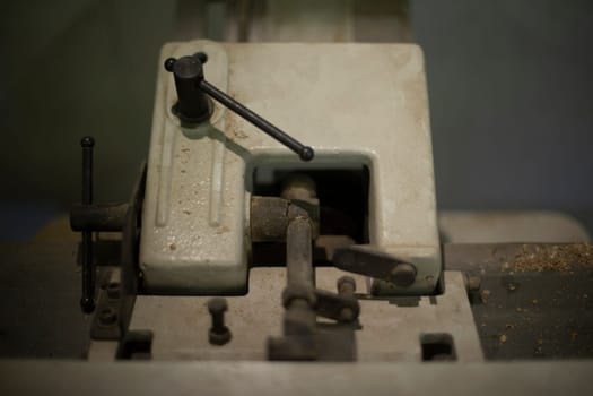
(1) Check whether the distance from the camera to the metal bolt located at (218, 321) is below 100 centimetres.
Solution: Yes
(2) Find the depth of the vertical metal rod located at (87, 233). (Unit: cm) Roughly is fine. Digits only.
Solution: 93
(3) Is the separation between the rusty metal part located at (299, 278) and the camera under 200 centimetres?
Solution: Yes
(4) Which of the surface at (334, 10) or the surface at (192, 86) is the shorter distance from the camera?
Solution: surface at (192, 86)
